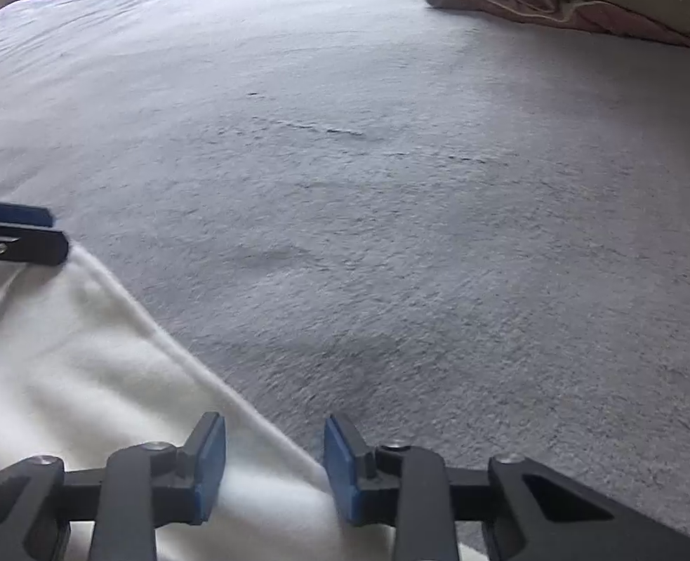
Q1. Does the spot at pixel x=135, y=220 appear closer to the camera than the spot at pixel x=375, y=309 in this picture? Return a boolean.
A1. False

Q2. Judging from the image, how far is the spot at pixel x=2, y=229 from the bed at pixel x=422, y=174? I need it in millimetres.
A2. Estimated: 218 millimetres.

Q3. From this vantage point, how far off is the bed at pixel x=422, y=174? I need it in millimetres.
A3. About 275 millimetres.

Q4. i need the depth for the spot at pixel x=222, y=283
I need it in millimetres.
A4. It's 223 millimetres away.

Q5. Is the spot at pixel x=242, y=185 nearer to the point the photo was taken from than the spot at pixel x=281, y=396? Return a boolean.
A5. False

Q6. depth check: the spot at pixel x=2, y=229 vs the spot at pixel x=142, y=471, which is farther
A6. The spot at pixel x=2, y=229 is farther.

